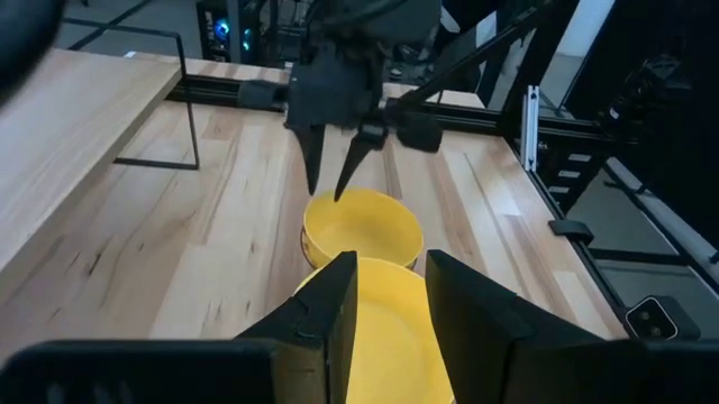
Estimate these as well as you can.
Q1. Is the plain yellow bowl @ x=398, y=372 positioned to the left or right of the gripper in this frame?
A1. Going by the photo, right.

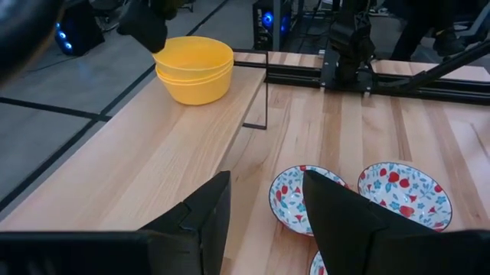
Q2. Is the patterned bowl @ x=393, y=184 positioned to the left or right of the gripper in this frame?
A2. Going by the photo, right.

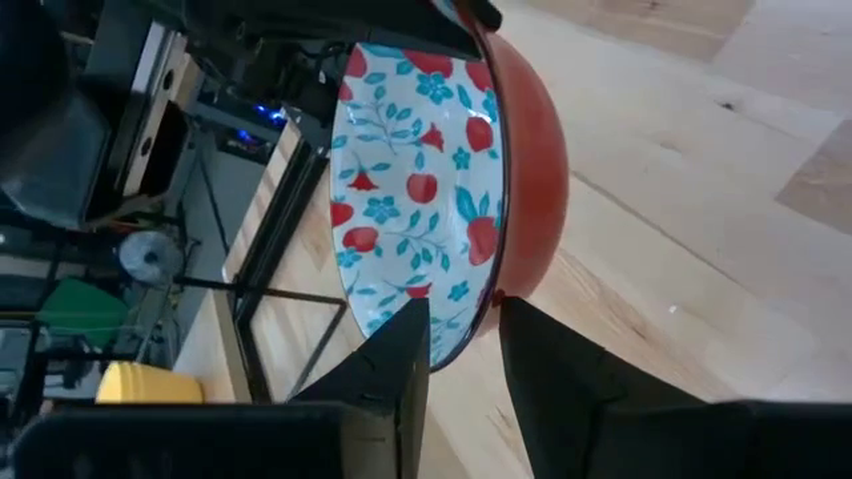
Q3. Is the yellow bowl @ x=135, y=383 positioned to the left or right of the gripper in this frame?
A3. Going by the photo, left.

